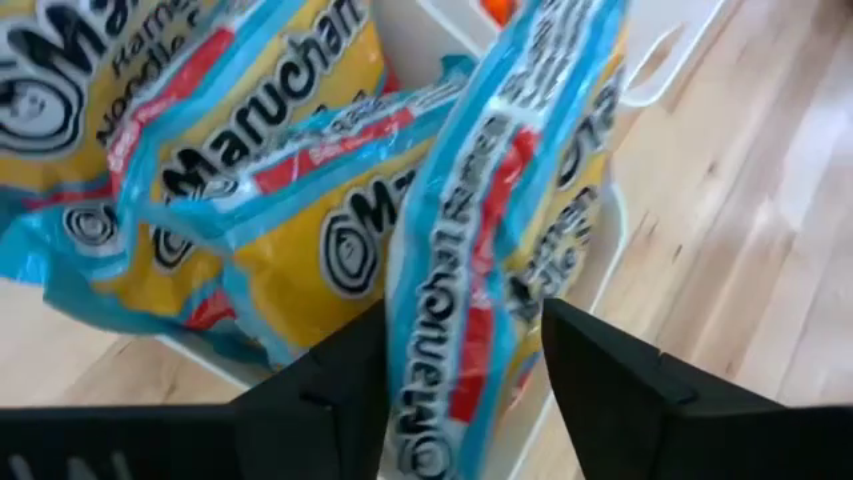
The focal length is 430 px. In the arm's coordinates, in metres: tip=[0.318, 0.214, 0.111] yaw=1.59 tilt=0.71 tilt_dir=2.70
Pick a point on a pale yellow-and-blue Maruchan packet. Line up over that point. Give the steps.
Pale yellow-and-blue Maruchan packet: pixel (477, 206)
Where the gripper would land: (470, 319)
Gap right in the picture ~ -0.014 m
Gap up in the picture ~ 0.017 m
Picture right, in the arm's axes = (cos(yaw), sin(yaw)) = (cos(1.59), sin(1.59)) = (-0.019, 1.000)
Picture up, in the arm's axes = (-sin(yaw), cos(yaw)) = (-1.000, -0.019)
Move = gap right * picture right + gap up * picture up = -0.014 * (-0.019, 1.000) + 0.017 * (-1.000, -0.019) = (-0.017, -0.014) m
New position = tip + move = (0.318, 0.214) + (-0.017, -0.014) = (0.301, 0.200) m
Length of the move = sqrt((-0.017)**2 + (-0.014)**2) = 0.022 m
Lined up before moving (within 0.02 m)? 0.022 >= 0.02, so no
